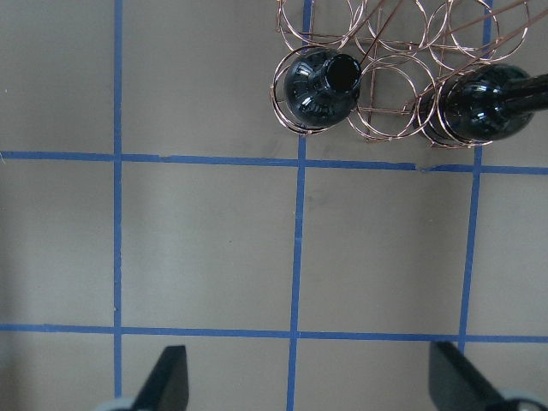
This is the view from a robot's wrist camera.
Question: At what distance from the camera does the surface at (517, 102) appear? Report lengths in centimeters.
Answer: approx. 32.5 cm

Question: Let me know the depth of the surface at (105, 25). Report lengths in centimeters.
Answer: approx. 50.6 cm

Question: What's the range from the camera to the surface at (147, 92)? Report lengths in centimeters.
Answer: approx. 51.6 cm

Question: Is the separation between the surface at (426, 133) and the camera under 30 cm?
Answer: no

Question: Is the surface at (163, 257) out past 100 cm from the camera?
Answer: no

